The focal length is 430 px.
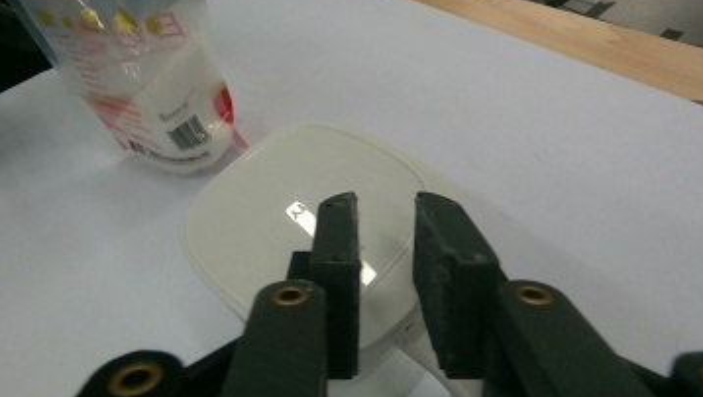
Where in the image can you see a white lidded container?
[293,230]

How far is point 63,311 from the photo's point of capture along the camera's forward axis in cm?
26.9

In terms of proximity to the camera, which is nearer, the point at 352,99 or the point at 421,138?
the point at 421,138

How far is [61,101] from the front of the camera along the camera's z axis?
16.83 inches

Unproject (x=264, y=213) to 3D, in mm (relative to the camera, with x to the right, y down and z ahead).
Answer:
(-31, 5, 149)

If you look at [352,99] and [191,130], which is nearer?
[191,130]

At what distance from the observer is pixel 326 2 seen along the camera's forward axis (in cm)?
46.0

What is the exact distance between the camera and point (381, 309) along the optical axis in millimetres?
110

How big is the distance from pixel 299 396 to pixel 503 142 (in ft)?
0.889

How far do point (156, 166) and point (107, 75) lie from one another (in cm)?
7.5

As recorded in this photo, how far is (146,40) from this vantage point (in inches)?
9.67

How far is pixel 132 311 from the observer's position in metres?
0.260

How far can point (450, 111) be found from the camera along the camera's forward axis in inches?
12.59

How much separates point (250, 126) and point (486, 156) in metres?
0.187

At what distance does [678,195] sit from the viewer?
0.792 feet

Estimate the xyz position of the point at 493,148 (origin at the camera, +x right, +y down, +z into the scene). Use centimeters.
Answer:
(9.6, -3.4, 28.9)

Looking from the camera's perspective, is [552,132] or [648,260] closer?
[648,260]

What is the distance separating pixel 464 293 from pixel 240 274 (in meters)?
0.084
